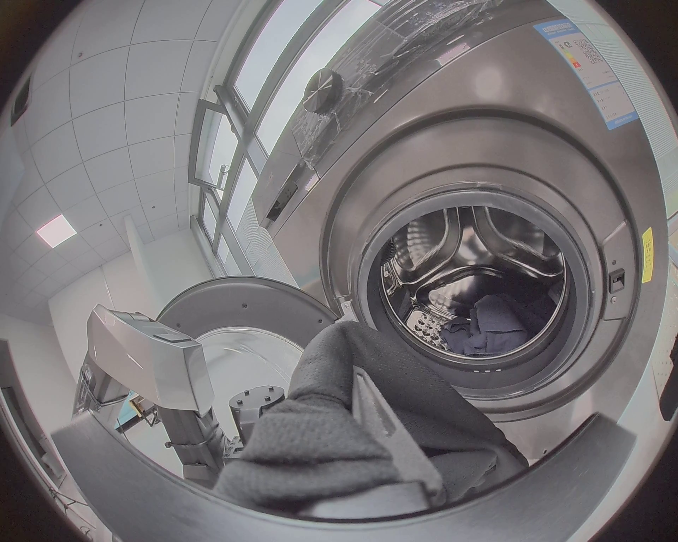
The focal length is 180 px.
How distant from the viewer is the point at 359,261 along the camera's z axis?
0.853 ft

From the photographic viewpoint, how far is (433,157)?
150mm

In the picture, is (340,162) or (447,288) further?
(447,288)

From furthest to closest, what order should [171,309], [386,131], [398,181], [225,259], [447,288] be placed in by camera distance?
[225,259] > [447,288] > [171,309] > [398,181] > [386,131]

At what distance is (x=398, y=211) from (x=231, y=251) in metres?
2.814

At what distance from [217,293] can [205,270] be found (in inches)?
149.64

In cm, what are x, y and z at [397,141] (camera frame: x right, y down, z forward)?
(5.9, -13.2, 15.9)

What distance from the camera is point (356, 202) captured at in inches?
8.97

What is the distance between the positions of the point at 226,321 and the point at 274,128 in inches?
63.02

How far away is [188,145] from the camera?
5.479 ft

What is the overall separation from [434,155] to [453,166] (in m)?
0.021

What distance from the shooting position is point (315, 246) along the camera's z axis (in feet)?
1.008

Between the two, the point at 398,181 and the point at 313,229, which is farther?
the point at 313,229

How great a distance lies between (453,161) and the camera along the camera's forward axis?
0.140 meters

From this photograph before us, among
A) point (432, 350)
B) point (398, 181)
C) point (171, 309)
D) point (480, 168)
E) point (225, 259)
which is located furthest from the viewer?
point (225, 259)

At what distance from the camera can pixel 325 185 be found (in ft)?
0.770

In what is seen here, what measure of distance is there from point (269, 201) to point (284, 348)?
0.261m

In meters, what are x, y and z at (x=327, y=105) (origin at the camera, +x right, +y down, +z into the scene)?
(-0.014, -0.189, 0.165)

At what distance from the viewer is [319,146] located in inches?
8.10

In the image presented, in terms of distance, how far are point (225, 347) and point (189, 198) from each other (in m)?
3.761

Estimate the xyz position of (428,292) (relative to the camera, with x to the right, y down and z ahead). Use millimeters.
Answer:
(278, 67, 533)

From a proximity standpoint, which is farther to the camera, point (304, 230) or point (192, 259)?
point (192, 259)

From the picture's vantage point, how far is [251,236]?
212.2 centimetres
